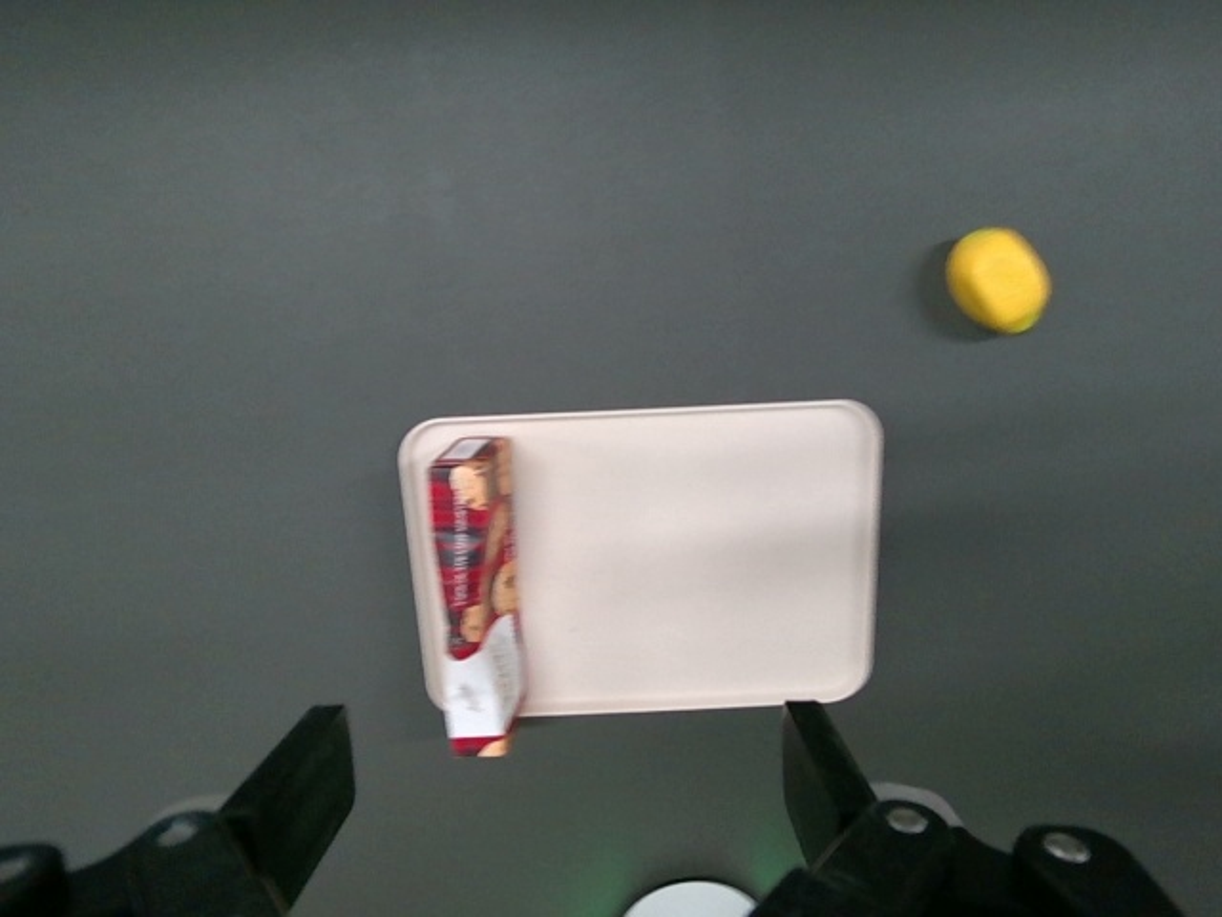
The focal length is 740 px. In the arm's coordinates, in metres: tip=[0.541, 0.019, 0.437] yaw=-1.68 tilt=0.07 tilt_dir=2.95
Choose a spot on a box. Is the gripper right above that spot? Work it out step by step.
Box: at (472, 472)
Where the gripper would land: (600, 409)
Gap right in the picture ≈ -0.086 m
Gap up in the picture ≈ -0.029 m
Picture right, in the arm's axes = (cos(yaw), sin(yaw)) = (cos(-1.68), sin(-1.68)) = (-0.109, -0.994)
Picture up, in the arm's axes = (-sin(yaw), cos(yaw)) = (0.994, -0.109)
Move = gap right × picture right + gap up × picture up = -0.086 × (-0.109, -0.994) + (-0.029) × (0.994, -0.109) = (-0.019, 0.089) m
Goal = tip + move = (0.541, 0.019) + (-0.019, 0.089) = (0.522, 0.108) m
Length of the move = √((-0.019)² + 0.089²) = 0.091 m
Lined up (within 0.02 m)? 0.091 ≥ 0.02, so no
